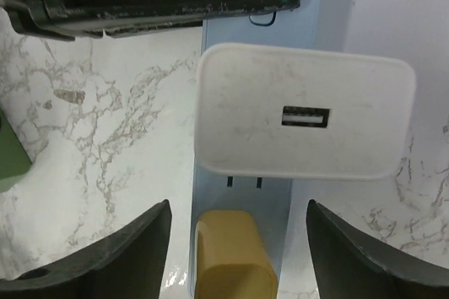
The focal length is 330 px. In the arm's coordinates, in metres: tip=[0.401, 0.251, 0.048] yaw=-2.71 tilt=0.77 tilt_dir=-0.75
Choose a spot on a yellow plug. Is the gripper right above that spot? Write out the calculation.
Yellow plug: pixel (237, 281)
Where the gripper would land: (238, 210)
Offset right in the picture ≈ 0.016 m
Offset up in the picture ≈ -0.010 m
Picture right, in the arm's axes = (cos(yaw), sin(yaw)) = (cos(-2.71), sin(-2.71)) = (-0.908, -0.418)
Picture up, in the arm's axes = (-sin(yaw), cos(yaw)) = (0.418, -0.908)
Move = offset right · picture right + offset up · picture up = 0.016 · (-0.908, -0.418) + (-0.010) · (0.418, -0.908) = (-0.019, 0.002) m
Target = tip + move = (0.401, 0.251) + (-0.019, 0.002) = (0.382, 0.253) m
Length of the move = √((-0.019)² + 0.002²) = 0.019 m
Lined up (within 0.02 m)? 0.019 < 0.02, so yes
